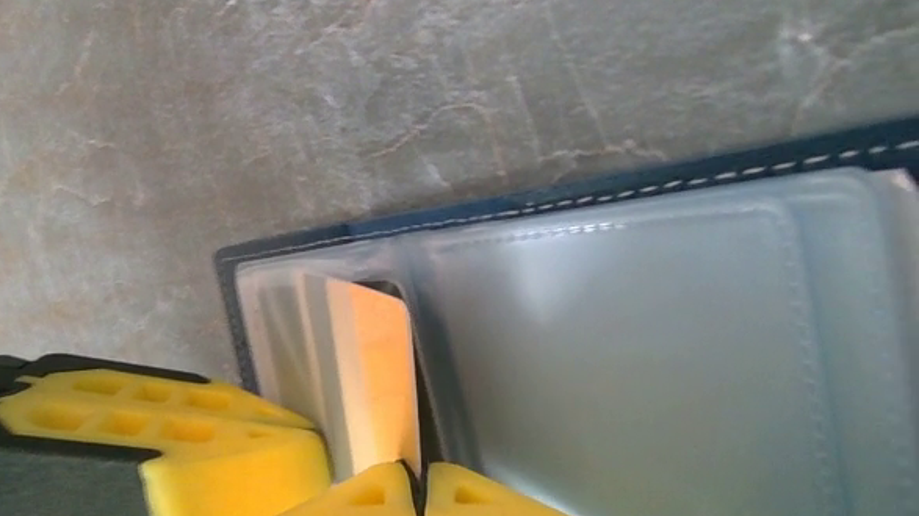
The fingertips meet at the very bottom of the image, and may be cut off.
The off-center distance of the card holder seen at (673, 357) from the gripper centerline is 34 mm right.
